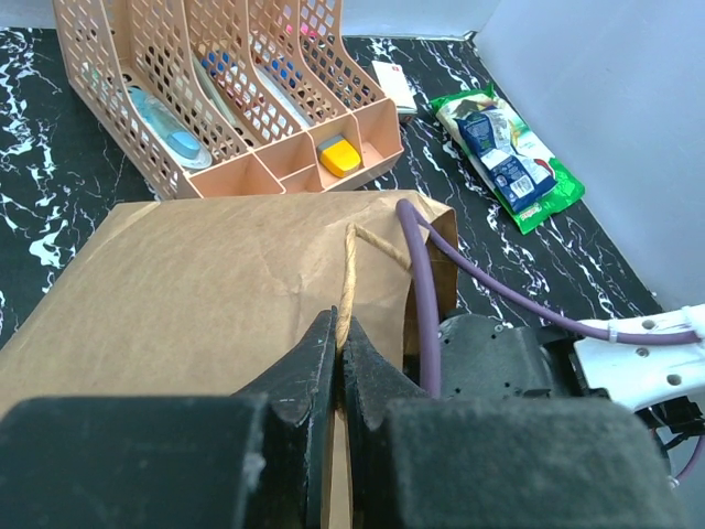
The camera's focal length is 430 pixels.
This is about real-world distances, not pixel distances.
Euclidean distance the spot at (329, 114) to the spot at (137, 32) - 0.259 m
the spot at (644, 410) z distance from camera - 0.260 m
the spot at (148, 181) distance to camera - 0.510 m
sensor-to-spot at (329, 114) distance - 0.592 m
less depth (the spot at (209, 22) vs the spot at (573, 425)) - The spot at (573, 425)
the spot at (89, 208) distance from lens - 0.474 m
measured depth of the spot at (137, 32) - 0.531 m
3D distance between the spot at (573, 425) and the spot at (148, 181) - 0.552 m
